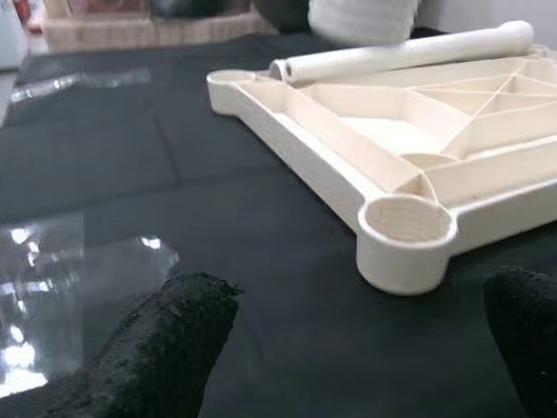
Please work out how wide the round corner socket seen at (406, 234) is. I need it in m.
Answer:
0.050 m
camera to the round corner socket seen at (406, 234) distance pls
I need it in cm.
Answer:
25.5 cm
